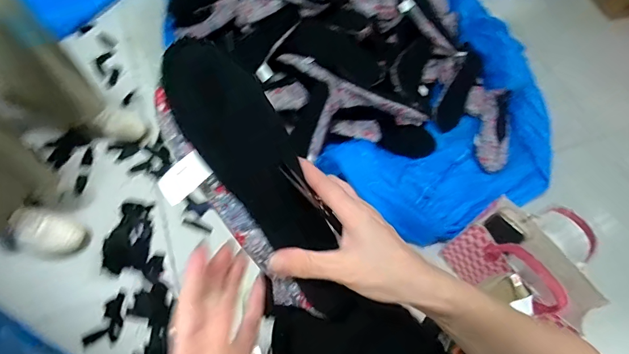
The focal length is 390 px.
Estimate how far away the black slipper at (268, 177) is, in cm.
30.8
